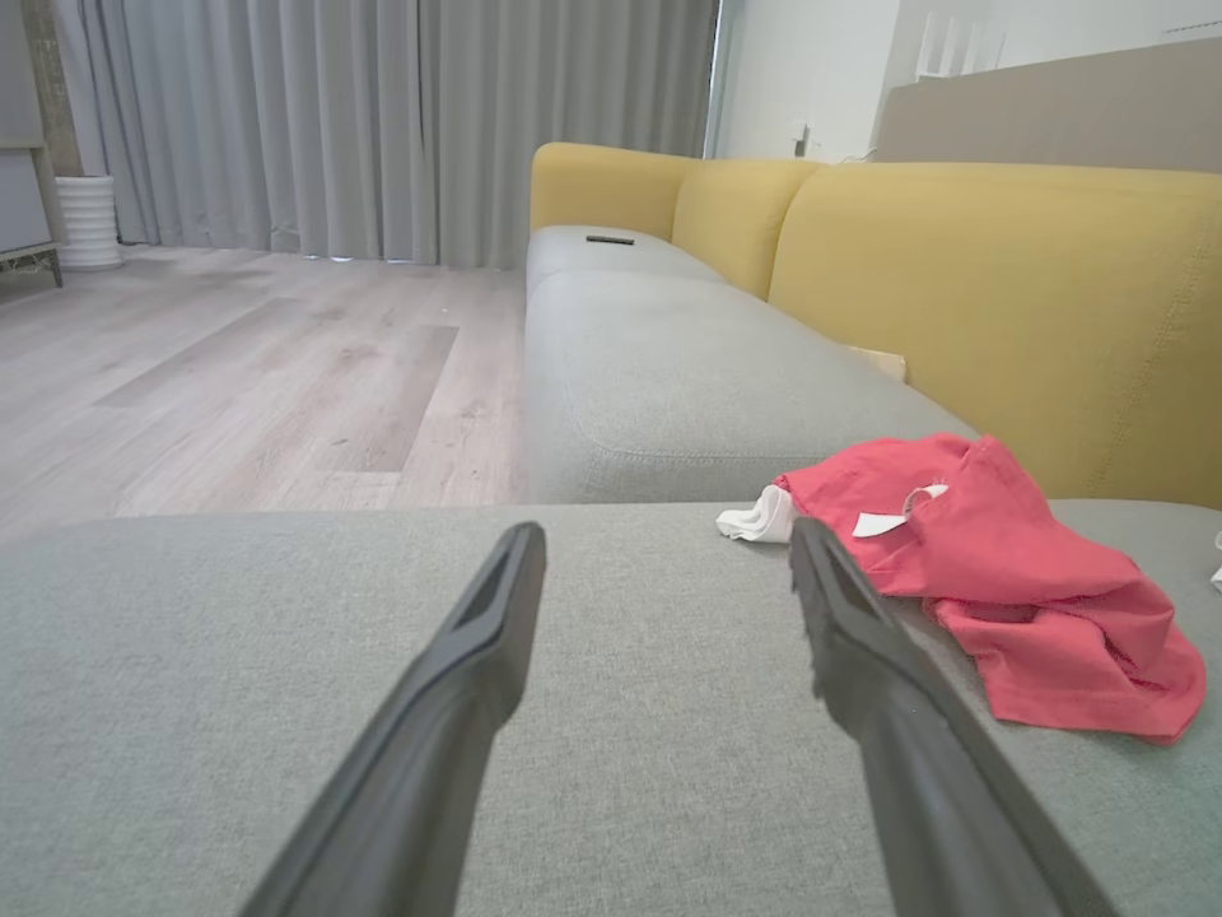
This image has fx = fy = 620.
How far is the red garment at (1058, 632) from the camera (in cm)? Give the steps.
Physical size ≈ 22.2 cm
Edge pixels: (876, 441), (1166, 744)
Apparent size = √((1166 − 876)² + (744 − 441)²) = 419 px
Depth = focal length × physical size / apparent size = 620 × 22.2 / 419 = 32.8 cm
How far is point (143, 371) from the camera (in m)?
1.568
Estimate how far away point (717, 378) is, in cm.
79.4
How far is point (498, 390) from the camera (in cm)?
173.5
